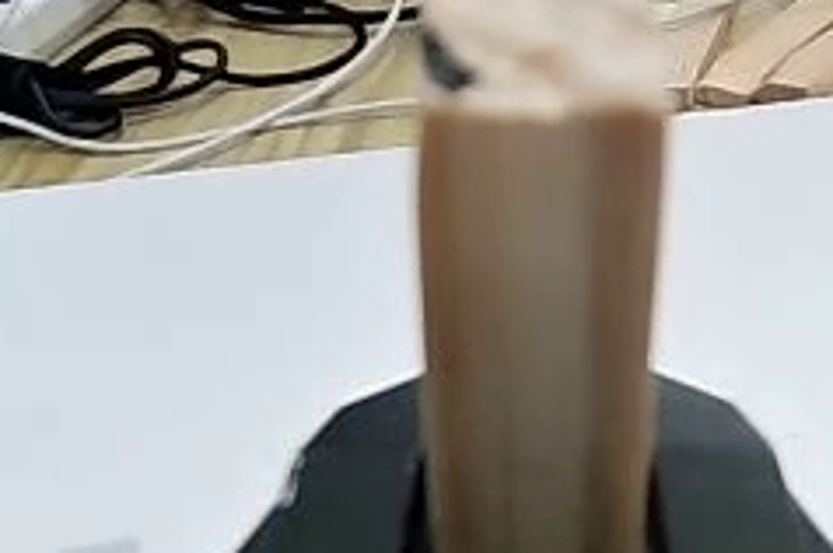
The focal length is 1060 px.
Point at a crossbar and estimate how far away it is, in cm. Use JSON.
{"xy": [537, 159], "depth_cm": 5.5}
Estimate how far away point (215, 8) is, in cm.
58.7
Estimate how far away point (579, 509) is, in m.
0.065
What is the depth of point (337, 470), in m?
0.074
